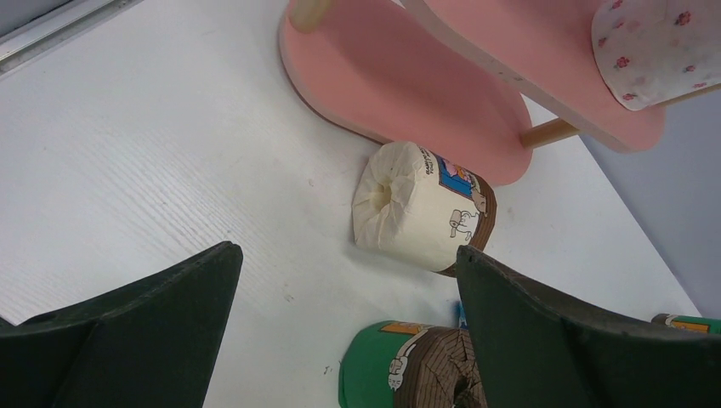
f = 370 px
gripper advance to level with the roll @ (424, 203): 13.2cm
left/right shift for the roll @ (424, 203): 6.3cm to the right
